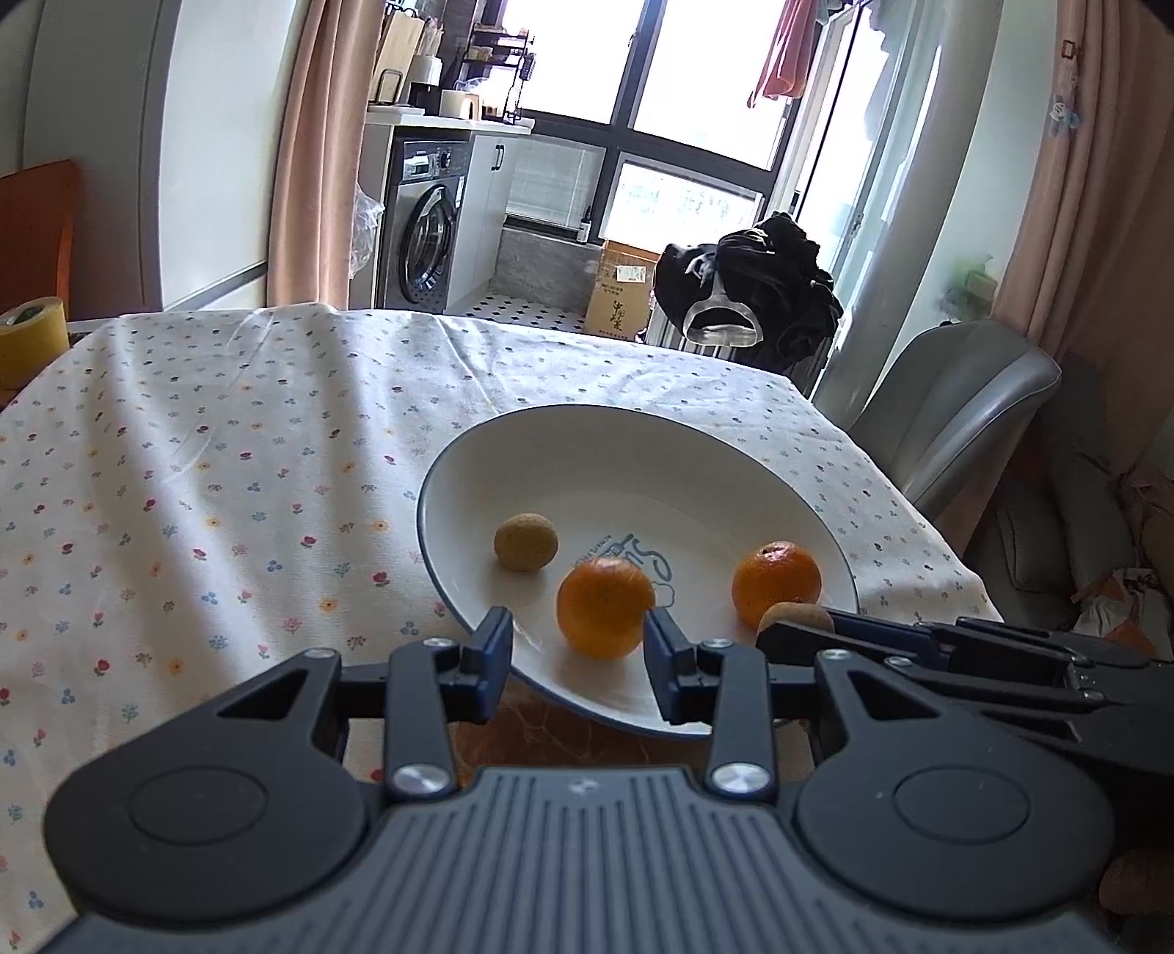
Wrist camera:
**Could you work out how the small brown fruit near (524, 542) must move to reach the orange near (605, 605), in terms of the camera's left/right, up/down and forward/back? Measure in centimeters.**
right 3.4 cm / down 2.0 cm / back 3.7 cm

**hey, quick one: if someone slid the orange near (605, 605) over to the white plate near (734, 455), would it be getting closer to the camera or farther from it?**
farther

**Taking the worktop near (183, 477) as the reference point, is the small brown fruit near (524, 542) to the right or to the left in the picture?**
right

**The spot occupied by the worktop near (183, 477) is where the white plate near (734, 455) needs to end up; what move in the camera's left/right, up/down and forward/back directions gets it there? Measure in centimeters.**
left 30.5 cm / down 1.4 cm / back 7.9 cm

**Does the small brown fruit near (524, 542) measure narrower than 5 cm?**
yes

